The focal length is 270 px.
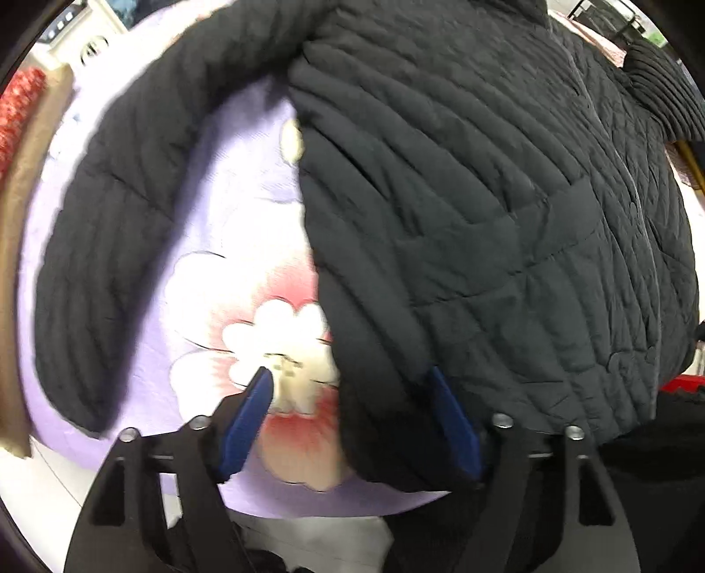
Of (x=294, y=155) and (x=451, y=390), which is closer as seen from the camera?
(x=451, y=390)

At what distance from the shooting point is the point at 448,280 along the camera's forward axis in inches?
4.43

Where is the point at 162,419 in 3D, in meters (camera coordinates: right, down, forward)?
(-0.112, 0.072, 0.119)

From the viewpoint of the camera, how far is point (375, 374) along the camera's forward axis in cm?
10.9

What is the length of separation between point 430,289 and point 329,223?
0.05 meters

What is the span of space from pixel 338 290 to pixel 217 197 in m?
0.09

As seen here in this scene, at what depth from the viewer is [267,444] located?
0.368 ft

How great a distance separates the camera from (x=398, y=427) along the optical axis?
105 mm

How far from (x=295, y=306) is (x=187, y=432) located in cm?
7.0

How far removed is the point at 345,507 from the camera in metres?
0.11

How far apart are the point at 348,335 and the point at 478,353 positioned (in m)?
0.06

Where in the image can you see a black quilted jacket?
[462,211]

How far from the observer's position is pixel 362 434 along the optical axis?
0.11m

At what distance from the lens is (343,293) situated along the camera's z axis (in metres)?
0.12

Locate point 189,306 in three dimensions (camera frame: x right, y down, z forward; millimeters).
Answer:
(-84, 5, 122)

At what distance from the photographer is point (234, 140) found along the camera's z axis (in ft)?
0.43

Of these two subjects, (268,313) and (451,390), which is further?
(268,313)
